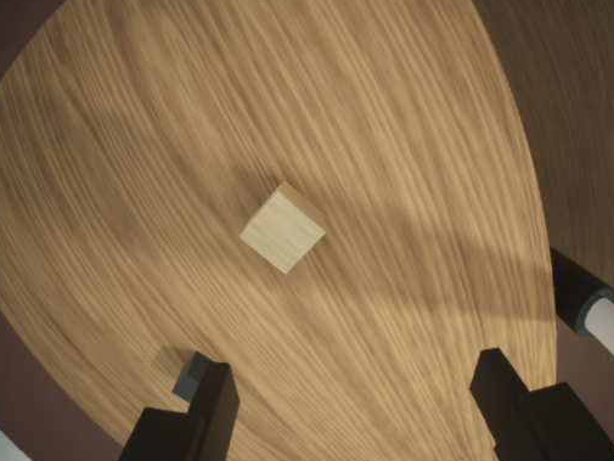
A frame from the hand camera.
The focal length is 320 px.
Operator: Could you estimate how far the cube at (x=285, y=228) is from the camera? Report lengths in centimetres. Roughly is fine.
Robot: 25 cm
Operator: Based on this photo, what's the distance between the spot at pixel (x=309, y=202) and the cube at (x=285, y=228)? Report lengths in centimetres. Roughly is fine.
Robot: 5 cm
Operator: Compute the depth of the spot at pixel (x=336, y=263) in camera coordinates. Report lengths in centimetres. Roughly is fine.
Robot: 31 cm
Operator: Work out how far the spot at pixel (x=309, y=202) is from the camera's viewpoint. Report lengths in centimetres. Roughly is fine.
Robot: 29 cm
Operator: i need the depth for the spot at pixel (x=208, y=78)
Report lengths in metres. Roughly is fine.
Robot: 0.26 m
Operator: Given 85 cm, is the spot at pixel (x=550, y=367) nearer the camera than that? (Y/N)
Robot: Y
